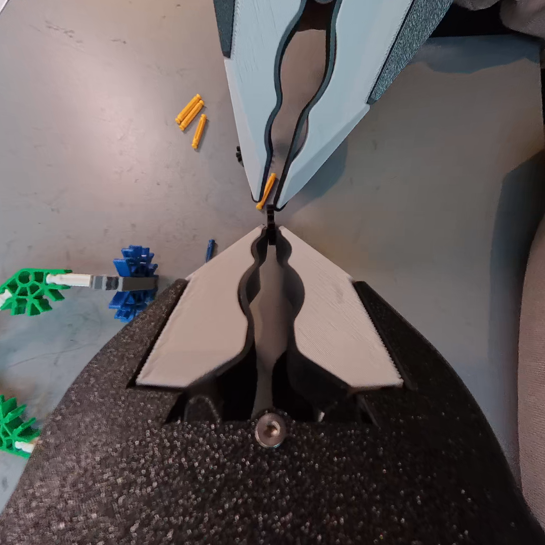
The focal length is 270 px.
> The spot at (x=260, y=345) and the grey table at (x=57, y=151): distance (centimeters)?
18 cm
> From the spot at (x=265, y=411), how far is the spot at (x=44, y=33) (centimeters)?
30 cm
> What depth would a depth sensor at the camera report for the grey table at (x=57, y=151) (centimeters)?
18 cm
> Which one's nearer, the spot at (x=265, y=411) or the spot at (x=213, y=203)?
The spot at (x=265, y=411)
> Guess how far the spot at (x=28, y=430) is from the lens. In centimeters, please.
13 cm
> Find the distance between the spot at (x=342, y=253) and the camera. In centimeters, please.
16 cm
